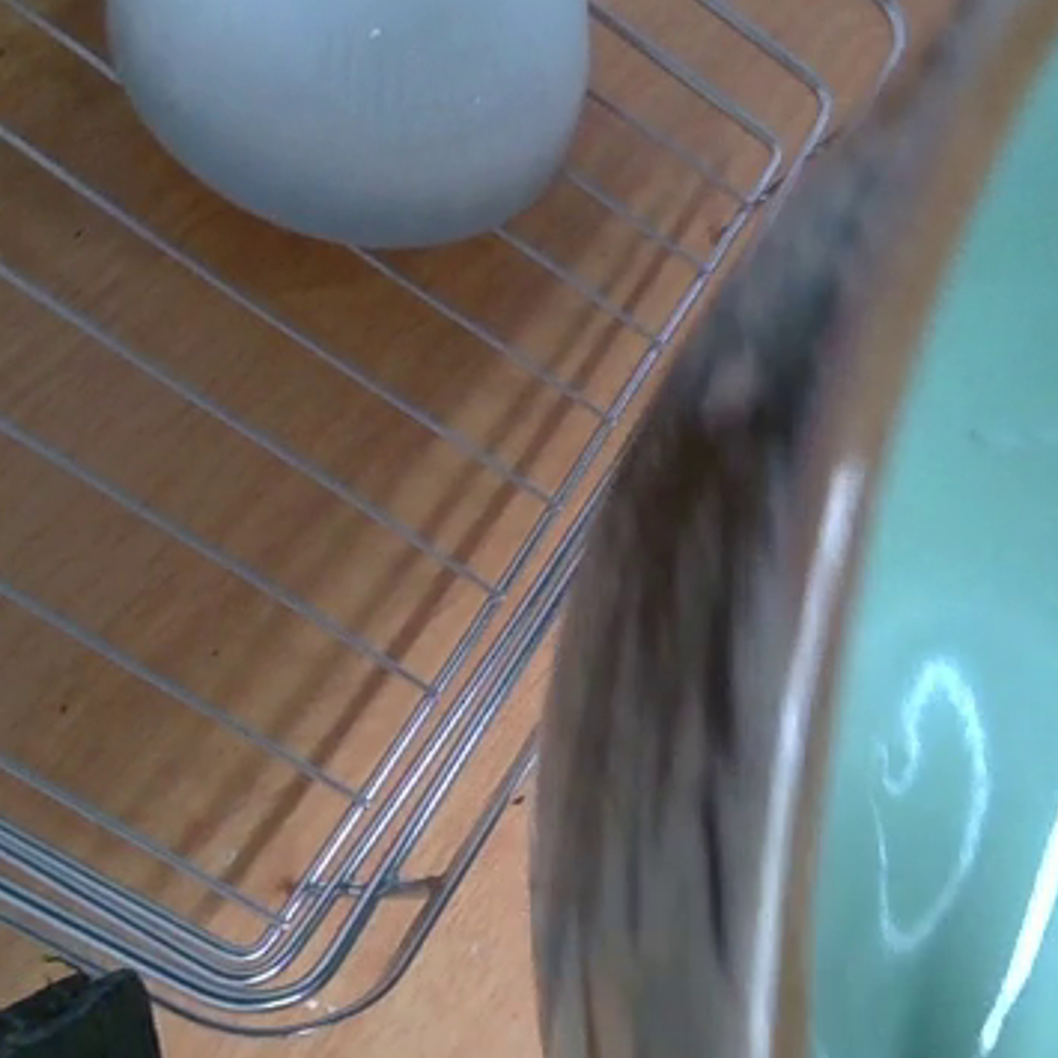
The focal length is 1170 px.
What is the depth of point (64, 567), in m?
0.270
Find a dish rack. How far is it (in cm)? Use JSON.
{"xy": [171, 517], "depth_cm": 28.2}
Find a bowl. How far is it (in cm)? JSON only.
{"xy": [371, 84], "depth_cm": 25.8}
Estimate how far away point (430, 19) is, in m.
0.257
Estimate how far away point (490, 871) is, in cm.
28.6
